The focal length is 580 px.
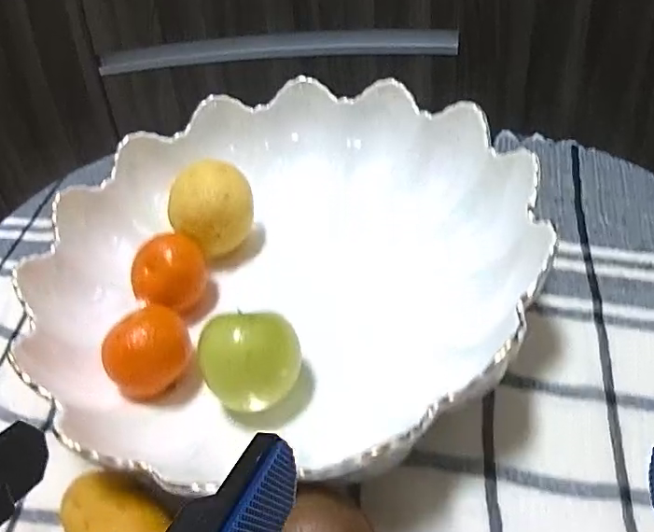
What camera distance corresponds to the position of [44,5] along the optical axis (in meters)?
0.80

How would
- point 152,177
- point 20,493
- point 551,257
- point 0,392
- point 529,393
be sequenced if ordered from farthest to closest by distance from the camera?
point 152,177 → point 0,392 → point 529,393 → point 551,257 → point 20,493

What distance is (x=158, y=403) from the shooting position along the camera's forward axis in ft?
0.91

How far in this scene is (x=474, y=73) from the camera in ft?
2.50

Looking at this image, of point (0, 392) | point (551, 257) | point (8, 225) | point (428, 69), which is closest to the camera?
point (551, 257)

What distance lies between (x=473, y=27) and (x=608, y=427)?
63.0 centimetres

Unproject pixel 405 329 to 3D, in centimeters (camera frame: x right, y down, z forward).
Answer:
(4.0, 3.3, 29.6)

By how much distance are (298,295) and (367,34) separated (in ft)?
1.81

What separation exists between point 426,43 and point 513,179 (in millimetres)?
533

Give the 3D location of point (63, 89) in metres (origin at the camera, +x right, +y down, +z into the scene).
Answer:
(-0.479, -0.302, 0.909)

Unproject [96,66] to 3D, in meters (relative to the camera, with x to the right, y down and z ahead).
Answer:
(-0.400, -0.323, 0.870)

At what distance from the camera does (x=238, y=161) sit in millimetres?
381

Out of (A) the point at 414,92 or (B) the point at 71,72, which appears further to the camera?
(B) the point at 71,72

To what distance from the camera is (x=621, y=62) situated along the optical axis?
692 mm

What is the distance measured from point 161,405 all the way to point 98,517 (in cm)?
7.5

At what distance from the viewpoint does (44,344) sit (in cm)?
26.4

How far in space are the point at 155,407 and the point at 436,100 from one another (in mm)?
659

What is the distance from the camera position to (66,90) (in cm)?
91.0

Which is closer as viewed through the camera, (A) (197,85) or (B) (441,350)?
(B) (441,350)

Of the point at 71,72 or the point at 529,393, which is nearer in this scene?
the point at 529,393

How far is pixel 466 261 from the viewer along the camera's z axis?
11.90 inches

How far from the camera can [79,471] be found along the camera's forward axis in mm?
266

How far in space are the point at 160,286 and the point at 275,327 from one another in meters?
0.09
